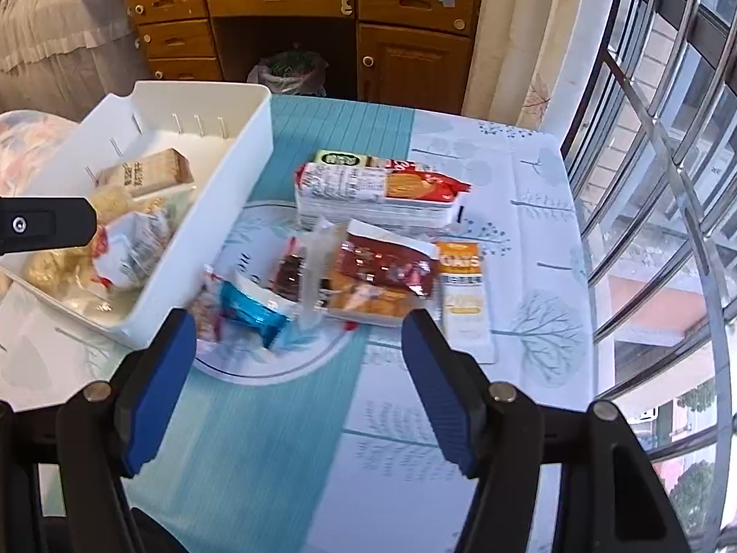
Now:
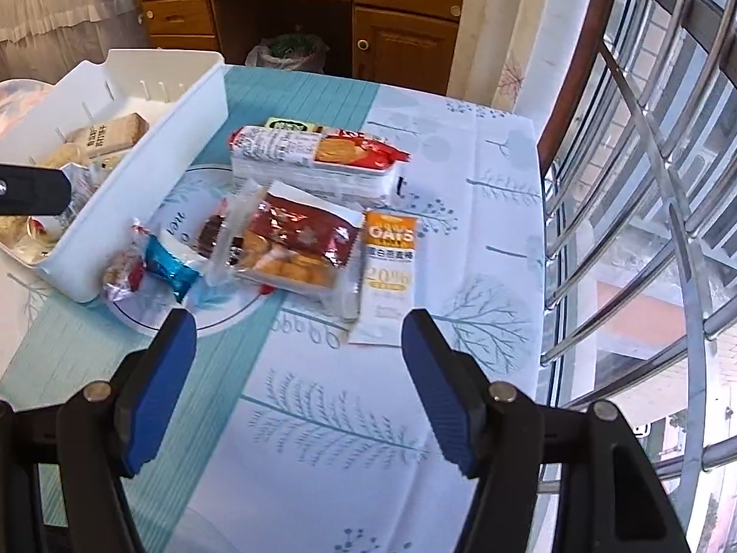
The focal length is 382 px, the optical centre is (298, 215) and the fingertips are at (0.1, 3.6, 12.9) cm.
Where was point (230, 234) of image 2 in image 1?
[313, 275]
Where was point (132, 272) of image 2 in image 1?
[215, 322]
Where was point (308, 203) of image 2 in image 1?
[388, 240]
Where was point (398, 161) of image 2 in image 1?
[461, 192]
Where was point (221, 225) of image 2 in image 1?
[299, 266]
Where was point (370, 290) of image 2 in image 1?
[451, 316]
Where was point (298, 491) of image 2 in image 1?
[408, 507]
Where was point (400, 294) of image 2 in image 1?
[477, 316]
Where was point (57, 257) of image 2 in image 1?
[138, 318]
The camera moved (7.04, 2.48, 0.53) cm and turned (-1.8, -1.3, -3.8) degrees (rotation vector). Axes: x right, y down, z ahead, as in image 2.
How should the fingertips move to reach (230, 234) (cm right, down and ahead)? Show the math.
Match in image 1: (313, 275)
Lens distortion: small
Corrected for the turn = (313, 275) rotated by (1.8, 1.3, 3.8) degrees = (318, 264)
Disparity in x = 318 - 230 = 88 px
Pixels from centre = 318 - 298 = 20 px
Depth = (focal length * move right - pixels from centre * move ahead) / disparity = (382 * 7.04 - 20 * 0.53) / 88 = (2689.28 - 10.6) / 88 = 2678.68 / 88 = 30.4 cm
Right of the camera = (x - centre x) * depth / focal length = (230 - 298) * 30.4 / 382 = -5.4 cm
Down from the camera = (y - centre y) * depth / focal length = (234 - 215) * 30.4 / 382 = 1.5 cm
Offset = (right, down, depth) - fingertips = (-5.4, 1.5, 30.4) - (0.1, 3.6, 12.9) = (-5.5, -2.1, 17.5) cm
Between the fingers? no
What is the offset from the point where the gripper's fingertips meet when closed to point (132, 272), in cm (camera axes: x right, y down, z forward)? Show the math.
Match in image 1: (215, 322)
Lens distortion: too large to triangulate
Estimated depth: about 28.8 cm
Right of the camera: about -13.6 cm
Down from the camera: about 4.6 cm
Offset = (right, down, depth) - fingertips = (-13.6, 4.6, 28.8) - (0.1, 3.6, 12.9) = (-13.7, 1.0, 15.9) cm
Between the fingers? no
